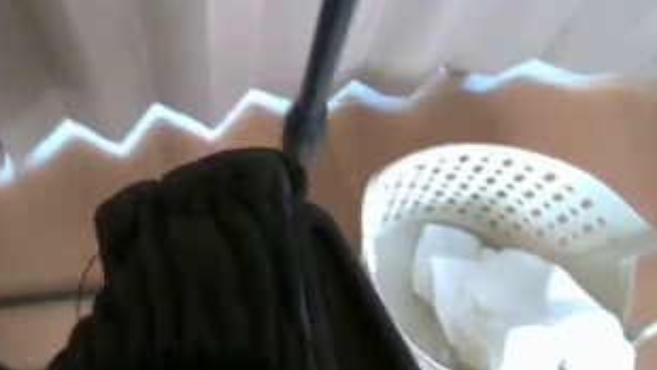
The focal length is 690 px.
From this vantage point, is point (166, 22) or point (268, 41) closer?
point (166, 22)

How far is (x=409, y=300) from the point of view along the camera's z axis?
4.321 ft

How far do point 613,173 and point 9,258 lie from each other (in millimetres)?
1239

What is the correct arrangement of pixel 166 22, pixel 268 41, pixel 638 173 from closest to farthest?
pixel 166 22 → pixel 268 41 → pixel 638 173

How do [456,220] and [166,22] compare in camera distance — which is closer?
[166,22]

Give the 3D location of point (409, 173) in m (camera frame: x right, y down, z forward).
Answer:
(0.125, -0.016, 1.152)

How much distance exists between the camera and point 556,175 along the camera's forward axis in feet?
3.865

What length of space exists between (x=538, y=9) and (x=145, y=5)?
694mm

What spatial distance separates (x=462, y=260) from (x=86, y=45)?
774mm

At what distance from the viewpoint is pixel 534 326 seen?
3.244 ft

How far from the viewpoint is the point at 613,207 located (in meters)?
1.145

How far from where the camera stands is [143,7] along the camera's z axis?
1.101 metres

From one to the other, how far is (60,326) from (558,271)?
85.6cm

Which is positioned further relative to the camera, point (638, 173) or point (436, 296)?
point (638, 173)

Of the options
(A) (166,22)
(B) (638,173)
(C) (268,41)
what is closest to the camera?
(A) (166,22)

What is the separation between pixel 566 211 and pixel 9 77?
951 mm

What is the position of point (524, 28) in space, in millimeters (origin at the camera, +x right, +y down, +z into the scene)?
(351, -283, 1379)

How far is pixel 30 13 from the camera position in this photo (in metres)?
1.004

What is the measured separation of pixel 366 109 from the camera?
1.515 meters

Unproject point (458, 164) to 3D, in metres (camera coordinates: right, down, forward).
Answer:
(0.205, -0.030, 1.181)

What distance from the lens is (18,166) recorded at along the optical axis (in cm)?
133.0

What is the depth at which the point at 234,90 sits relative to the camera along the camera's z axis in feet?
4.471

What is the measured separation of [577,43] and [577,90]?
0.530 ft
